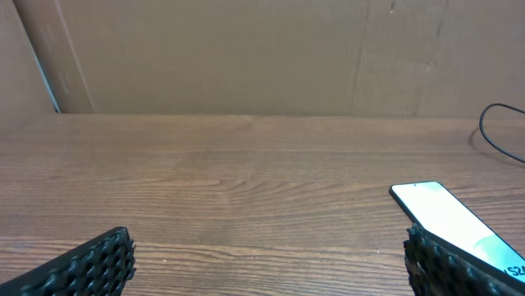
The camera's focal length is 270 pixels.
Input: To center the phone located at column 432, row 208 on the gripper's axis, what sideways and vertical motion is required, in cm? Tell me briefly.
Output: You'd move 21.6 centimetres right and 14.4 centimetres down.
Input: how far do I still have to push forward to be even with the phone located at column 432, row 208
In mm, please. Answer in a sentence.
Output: Along where the gripper points, the separation between its tips and the phone located at column 432, row 208 is 198 millimetres.
